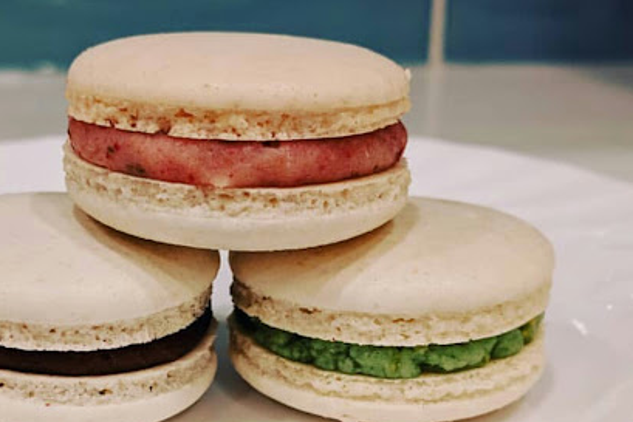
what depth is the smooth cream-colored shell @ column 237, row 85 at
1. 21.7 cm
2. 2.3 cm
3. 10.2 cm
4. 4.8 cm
1.
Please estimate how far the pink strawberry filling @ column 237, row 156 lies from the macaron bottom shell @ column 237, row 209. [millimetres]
8 mm.
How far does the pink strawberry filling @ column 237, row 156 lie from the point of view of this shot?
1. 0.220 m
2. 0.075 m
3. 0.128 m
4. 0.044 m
1.
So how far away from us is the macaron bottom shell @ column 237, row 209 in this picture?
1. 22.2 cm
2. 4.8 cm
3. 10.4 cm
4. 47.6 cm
1.
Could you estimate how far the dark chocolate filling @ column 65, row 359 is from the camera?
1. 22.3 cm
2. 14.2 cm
1.
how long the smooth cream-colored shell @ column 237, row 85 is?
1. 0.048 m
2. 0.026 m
1.
